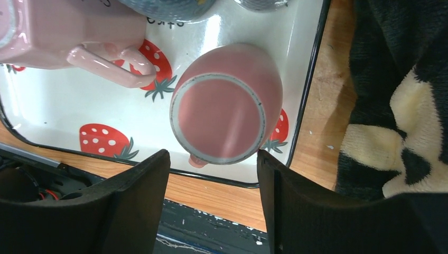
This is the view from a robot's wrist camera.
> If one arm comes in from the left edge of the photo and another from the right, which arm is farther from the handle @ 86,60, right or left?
right
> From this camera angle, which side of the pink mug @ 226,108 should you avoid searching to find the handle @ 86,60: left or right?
right
